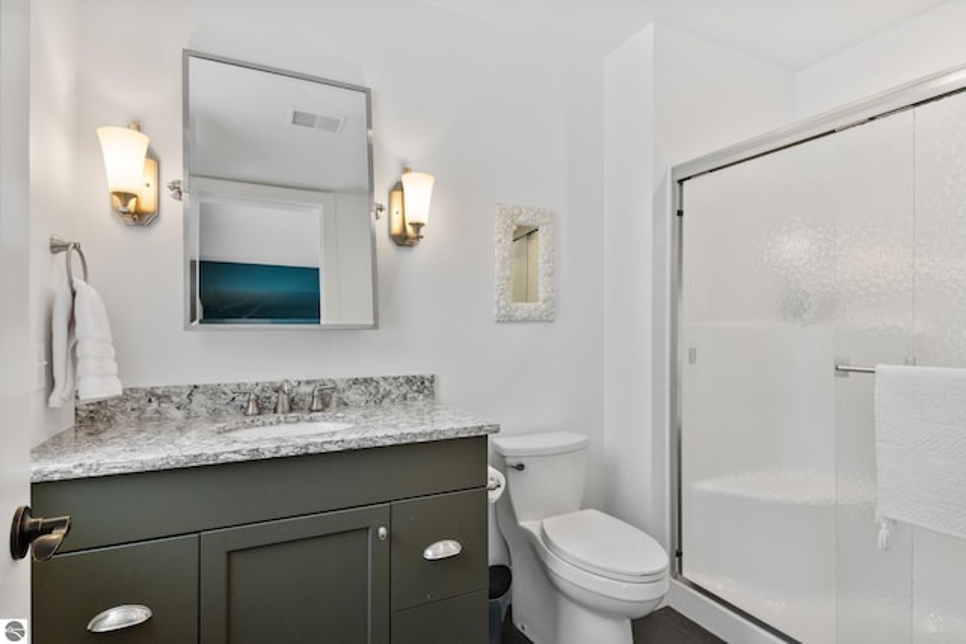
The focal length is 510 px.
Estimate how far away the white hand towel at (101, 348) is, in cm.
137.2
